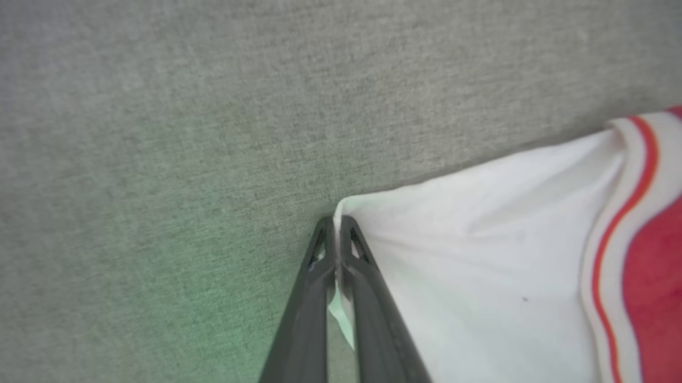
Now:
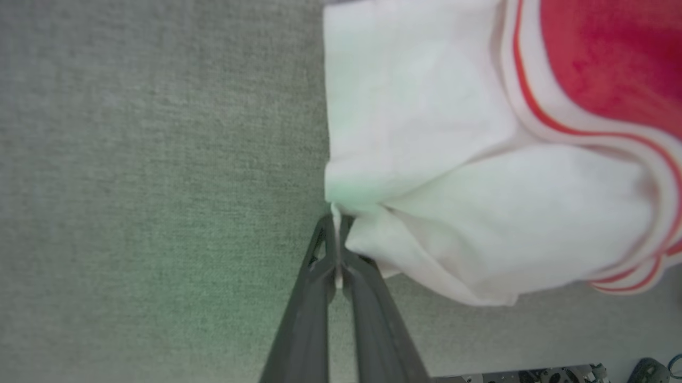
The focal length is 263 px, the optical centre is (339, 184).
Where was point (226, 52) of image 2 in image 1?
out of view
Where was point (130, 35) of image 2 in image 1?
out of view
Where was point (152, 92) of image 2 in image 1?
out of view
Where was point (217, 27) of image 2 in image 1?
out of view
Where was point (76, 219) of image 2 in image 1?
out of view
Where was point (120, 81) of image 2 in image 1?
out of view
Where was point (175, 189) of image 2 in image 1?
out of view
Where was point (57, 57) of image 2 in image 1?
out of view
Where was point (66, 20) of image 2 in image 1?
out of view
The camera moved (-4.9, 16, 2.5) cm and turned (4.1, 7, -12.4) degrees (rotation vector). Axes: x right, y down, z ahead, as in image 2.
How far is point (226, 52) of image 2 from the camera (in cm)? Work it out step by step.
In image 1: out of view, so can't triangulate
Depth ≈ 7.6 cm
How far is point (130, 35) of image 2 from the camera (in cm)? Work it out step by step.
In image 1: out of view, so can't triangulate
Depth ≈ 7.2 cm
